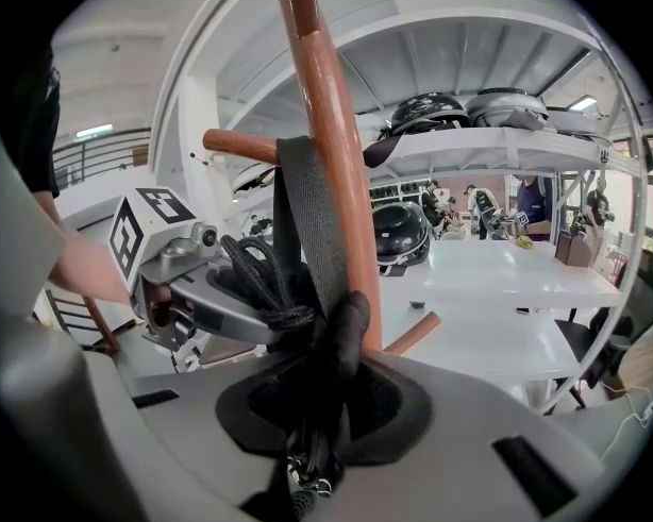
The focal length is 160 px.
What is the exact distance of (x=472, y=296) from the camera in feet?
1.254

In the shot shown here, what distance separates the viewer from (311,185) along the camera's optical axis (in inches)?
3.98

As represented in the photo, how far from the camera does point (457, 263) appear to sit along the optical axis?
1.917 ft

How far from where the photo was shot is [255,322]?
116mm

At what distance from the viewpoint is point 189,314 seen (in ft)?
0.381

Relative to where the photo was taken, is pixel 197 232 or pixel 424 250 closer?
pixel 197 232

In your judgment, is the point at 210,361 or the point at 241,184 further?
the point at 241,184

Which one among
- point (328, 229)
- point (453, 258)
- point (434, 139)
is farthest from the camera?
point (453, 258)

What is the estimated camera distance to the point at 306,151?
10.2 cm

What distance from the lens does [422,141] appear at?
12.61 inches

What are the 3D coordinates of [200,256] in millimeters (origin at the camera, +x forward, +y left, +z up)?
(141, 129, 5)

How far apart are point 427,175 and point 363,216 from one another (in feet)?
3.454

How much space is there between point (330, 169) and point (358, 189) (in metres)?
0.024

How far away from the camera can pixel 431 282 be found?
0.501 metres

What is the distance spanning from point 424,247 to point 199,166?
144.5 centimetres

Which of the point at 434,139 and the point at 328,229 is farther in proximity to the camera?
the point at 434,139

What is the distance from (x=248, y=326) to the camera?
0.115m

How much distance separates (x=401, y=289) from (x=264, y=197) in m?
0.691

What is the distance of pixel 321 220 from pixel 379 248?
56.7 centimetres

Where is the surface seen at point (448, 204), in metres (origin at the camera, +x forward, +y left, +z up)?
(3.783, -3.390, 1.593)

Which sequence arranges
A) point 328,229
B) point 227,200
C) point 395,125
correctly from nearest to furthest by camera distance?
point 328,229
point 395,125
point 227,200

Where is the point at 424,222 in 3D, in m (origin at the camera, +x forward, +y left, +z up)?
(0.665, -0.448, 0.177)

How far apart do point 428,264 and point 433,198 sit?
14.305 ft
